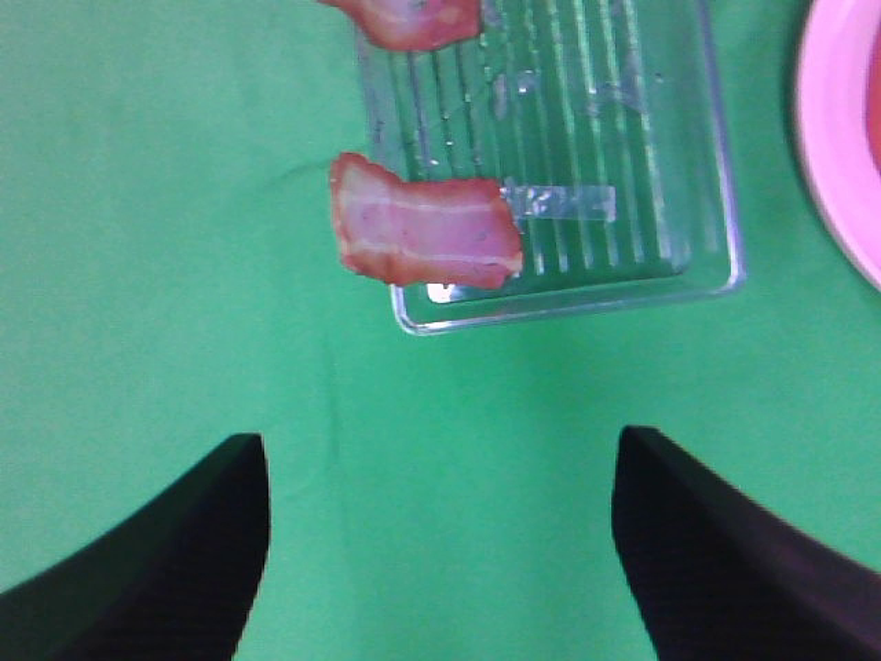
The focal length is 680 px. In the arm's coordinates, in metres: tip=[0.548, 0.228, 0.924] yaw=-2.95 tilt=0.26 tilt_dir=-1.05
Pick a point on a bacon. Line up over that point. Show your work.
Bacon: at (448, 233)
Spot straight below the gripper: (465, 322)
Gap right in the picture ~ -0.009 m
Gap up in the picture ~ 0.041 m
Picture right, in the arm's axes = (cos(yaw), sin(yaw)) = (cos(-2.95), sin(-2.95)) = (-0.982, -0.190)
Picture up, in the arm's axes = (-sin(yaw), cos(yaw)) = (0.190, -0.982)
Move = gap right * picture right + gap up * picture up = -0.009 * (-0.982, -0.190) + 0.041 * (0.190, -0.982) = (0.017, -0.039) m
New position = tip + move = (0.548, 0.228) + (0.017, -0.039) = (0.565, 0.189) m
Distance to move = sqrt(0.017**2 + (-0.039)**2) = 0.043 m
Lined up before moving (within 0.02 m)? 0.043 >= 0.02, so no
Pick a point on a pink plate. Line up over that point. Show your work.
Pink plate: at (843, 26)
Spot straight below the gripper: (465, 322)
Gap right in the picture ~ 0.150 m
Gap up in the picture ~ 0.128 m
Picture right, in the arm's axes = (cos(yaw), sin(yaw)) = (cos(-2.95), sin(-2.95)) = (-0.982, -0.190)
Picture up, in the arm's axes = (-sin(yaw), cos(yaw)) = (0.190, -0.982)
Move = gap right * picture right + gap up * picture up = 0.150 * (-0.982, -0.190) + 0.128 * (0.190, -0.982) = (-0.123, -0.154) m
New position = tip + move = (0.548, 0.228) + (-0.123, -0.154) = (0.425, 0.074) m
Distance to move = sqrt((-0.123)**2 + (-0.154)**2) = 0.197 m
Lined up before moving (within 0.02 m)? 0.197 >= 0.02, so no
